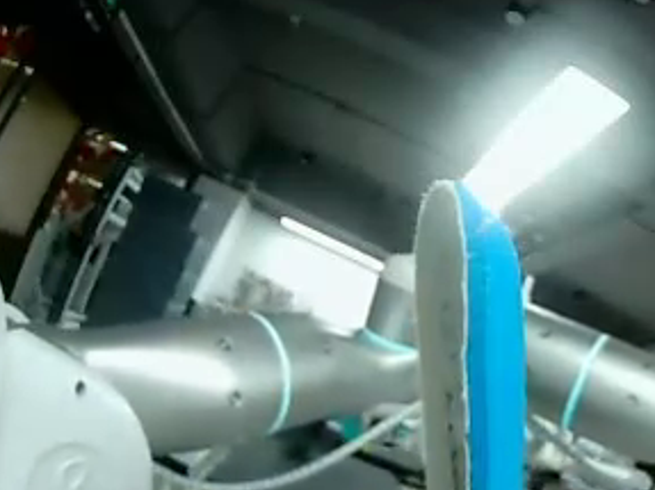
how far away is the surface at column 311, row 78 from the surface at column 147, row 208
Tell me briefly.
approx 2.14 metres

What depth does the camera see the surface at column 384, row 169 at? Answer in a sentence.
The surface at column 384, row 169 sits about 4.24 metres away.

i need the depth for the surface at column 311, row 78
Tell me briefly.
Somewhere near 3.62 metres.

How far is the surface at column 117, row 158 from the surface at column 551, row 267? Tell me briefly.
About 4.20 metres apart.

Answer this for the image: the surface at column 183, row 37 closer to the camera than the surface at column 117, row 158? True or false?
True.

How much distance separates the camera from the surface at column 306, row 208? Tell me briefly.
About 5.10 metres.

Is the surface at column 147, row 208 nearer to the point the photo was taken from than the surface at column 551, row 267? True or false?
True.

Based on this photo, what's the distance between the surface at column 183, row 37 and the surface at column 306, row 208? Tell me briefly.
Looks like 2.25 metres.

